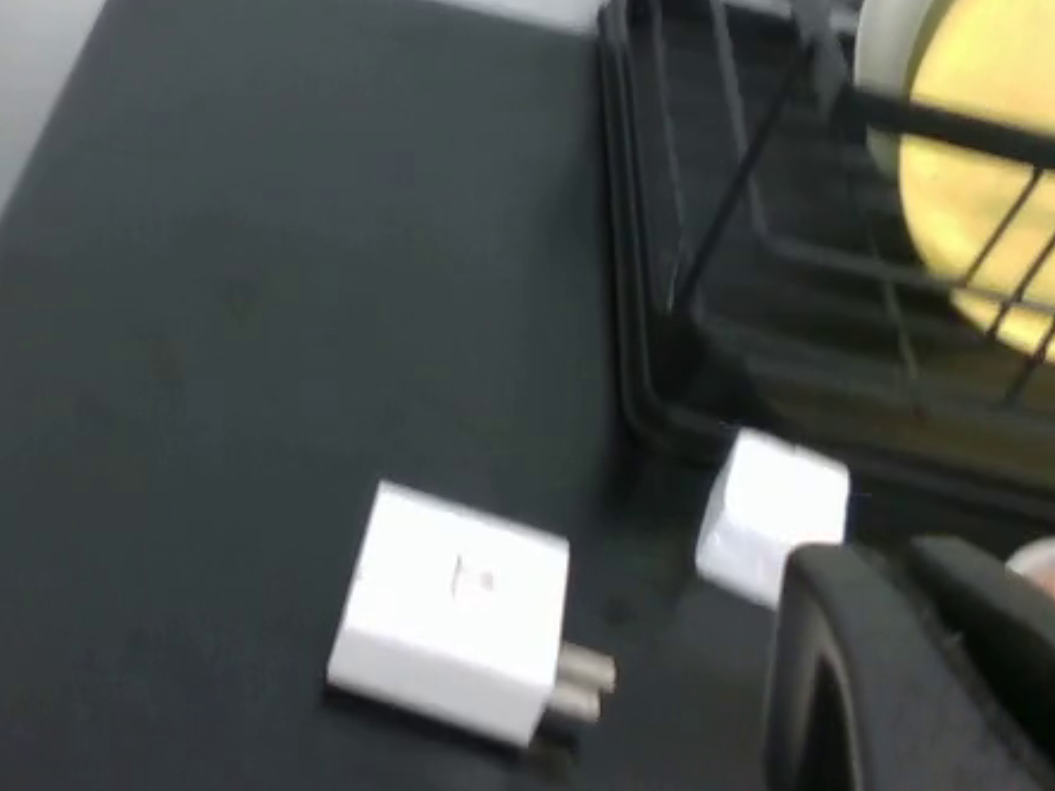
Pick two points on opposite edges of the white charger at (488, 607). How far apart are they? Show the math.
Real size ~ 5.3 cm
Edges: (451, 723), (515, 525)
Apparent size = sqrt((515 - 451)**2 + (723 - 525)**2) = 208 px
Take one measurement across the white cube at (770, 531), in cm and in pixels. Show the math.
Real size ~ 4.9 cm
Edges: (743, 595), (805, 451)
Apparent size = sqrt((805 - 743)**2 + (595 - 451)**2) = 157 px
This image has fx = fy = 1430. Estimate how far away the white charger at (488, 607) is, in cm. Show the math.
Distance = focal length * real size / apparent size = 1430 * 5.3 / 208 = 36.4 cm
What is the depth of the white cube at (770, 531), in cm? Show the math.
Distance = focal length * real size / apparent size = 1430 * 4.9 / 157 = 44.6 cm
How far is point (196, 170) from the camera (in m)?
0.542
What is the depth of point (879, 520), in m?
0.458
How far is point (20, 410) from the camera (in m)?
0.420
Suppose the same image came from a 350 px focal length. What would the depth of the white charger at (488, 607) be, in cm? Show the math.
Distance = focal length * real size / apparent size = 350 * 5.3 / 208 = 8.9 cm
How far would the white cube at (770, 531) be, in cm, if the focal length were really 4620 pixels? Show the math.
Distance = focal length * real size / apparent size = 4620 * 4.9 / 157 = 144.2 cm
